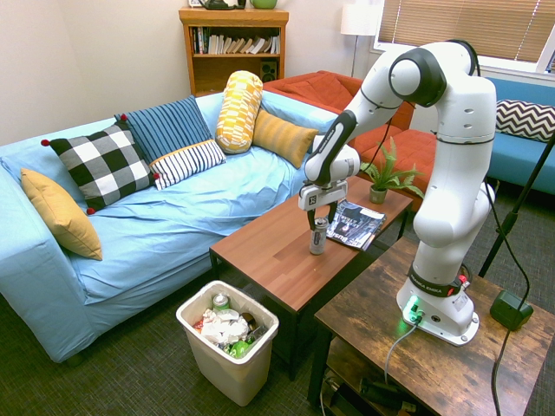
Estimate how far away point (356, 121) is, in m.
0.87
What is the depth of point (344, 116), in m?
0.88
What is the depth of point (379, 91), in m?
0.81
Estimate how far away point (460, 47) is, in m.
0.71
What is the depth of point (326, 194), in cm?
118.9
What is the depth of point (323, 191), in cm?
117.5
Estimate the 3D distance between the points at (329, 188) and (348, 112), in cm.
33.8
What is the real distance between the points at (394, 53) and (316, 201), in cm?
52.9
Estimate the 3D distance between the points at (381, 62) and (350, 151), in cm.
30.0
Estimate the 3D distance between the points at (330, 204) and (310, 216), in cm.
9.9
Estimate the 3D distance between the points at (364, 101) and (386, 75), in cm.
8.3
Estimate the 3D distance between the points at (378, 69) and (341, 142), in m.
0.20
